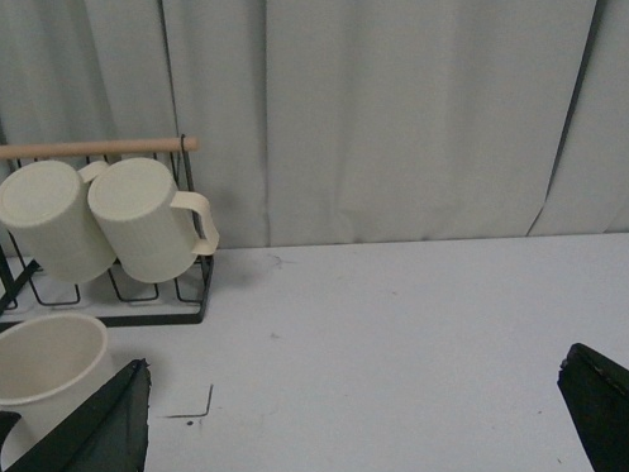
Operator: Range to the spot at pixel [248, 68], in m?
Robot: 0.508
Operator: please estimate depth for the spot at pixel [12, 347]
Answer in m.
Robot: 0.372
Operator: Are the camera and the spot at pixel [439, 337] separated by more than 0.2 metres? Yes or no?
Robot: Yes
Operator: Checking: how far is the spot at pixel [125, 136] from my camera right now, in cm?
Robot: 53.5
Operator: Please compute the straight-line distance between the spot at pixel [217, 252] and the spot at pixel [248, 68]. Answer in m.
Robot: 0.240
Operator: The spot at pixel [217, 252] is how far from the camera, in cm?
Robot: 64.4
